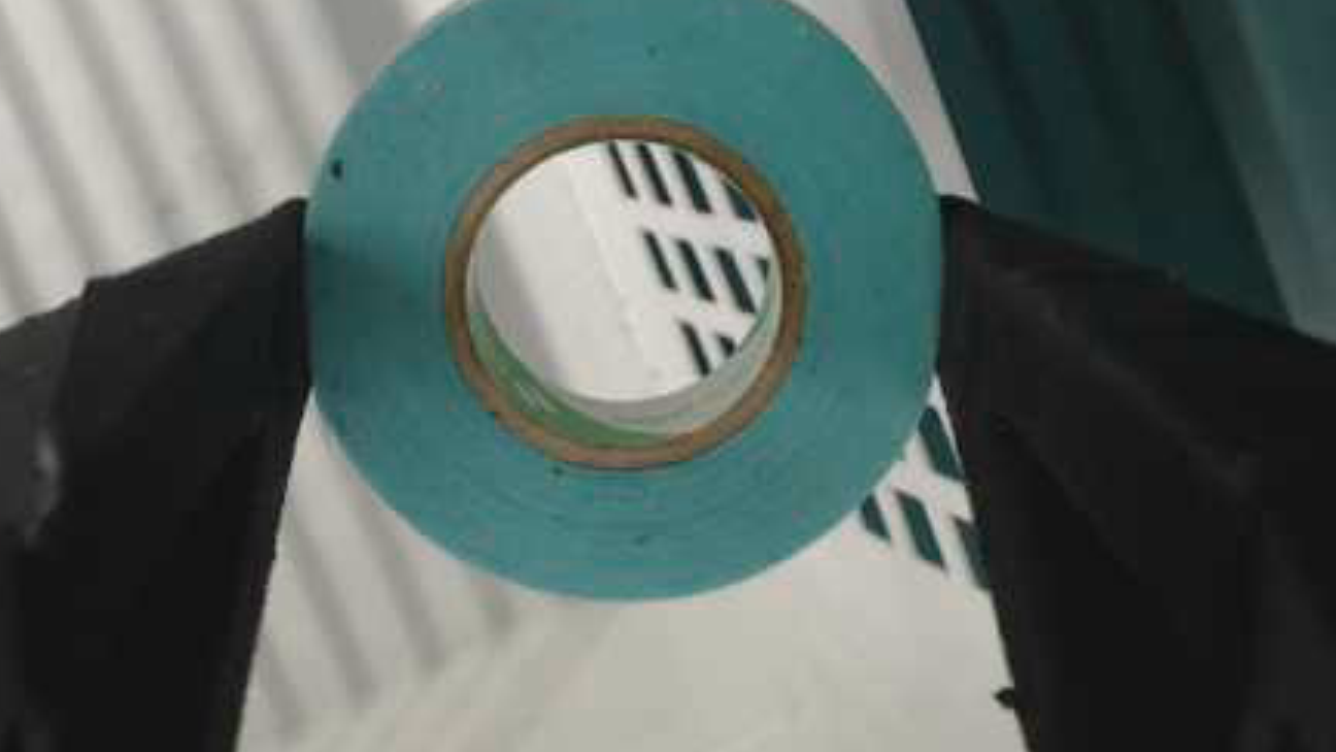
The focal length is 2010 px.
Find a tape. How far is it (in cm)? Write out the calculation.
Location: (582, 496)
Endpoints: (310, 276), (938, 276)
Span in pixels = 938 - 310 = 628 px
Real span: about 4.6 cm
Depth = focal length * real span / span in pixels = 2010 * 4.6 / 628 = 14.7 cm
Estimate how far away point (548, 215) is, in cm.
32.6
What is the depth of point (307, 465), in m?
0.320
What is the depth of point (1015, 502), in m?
0.133
